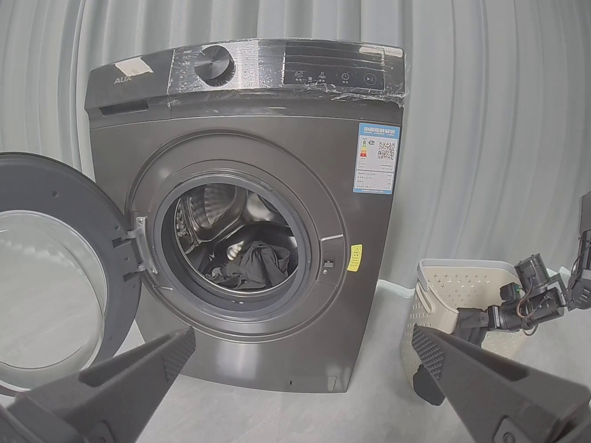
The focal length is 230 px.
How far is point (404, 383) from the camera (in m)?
0.61
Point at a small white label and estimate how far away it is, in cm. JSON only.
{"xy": [377, 146], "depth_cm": 34.9}
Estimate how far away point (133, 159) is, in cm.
37.9
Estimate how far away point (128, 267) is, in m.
0.40
